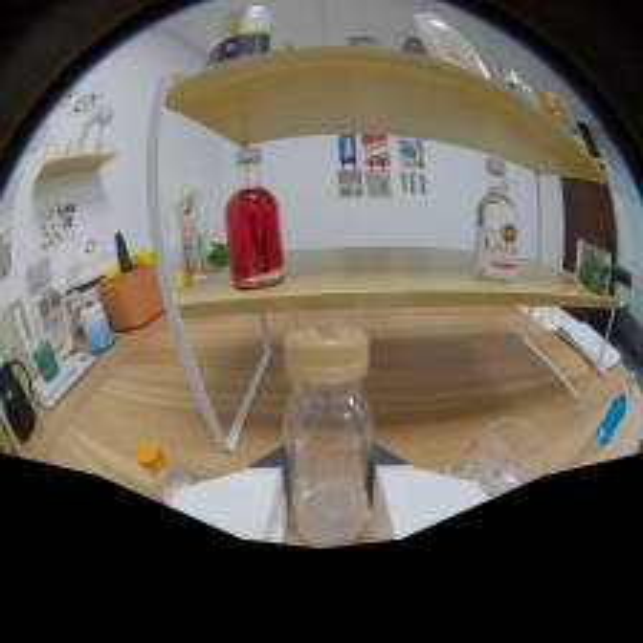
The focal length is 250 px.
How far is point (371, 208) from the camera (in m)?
1.768
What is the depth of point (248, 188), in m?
0.144
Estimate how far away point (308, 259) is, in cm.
25.3
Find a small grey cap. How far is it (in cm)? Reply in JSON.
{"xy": [495, 165], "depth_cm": 12.3}
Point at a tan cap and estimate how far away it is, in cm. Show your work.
Position in the image: (320, 354)
Endpoints: (285, 355), (365, 355)
Size in the image = 365 - 285 = 80 px
Actual size ≈ 2.9 cm
Distance = focal length · actual size / size in the image = 250 · 2.9 / 80 = 9.1 cm
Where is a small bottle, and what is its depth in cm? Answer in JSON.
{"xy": [254, 228], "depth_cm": 14.6}
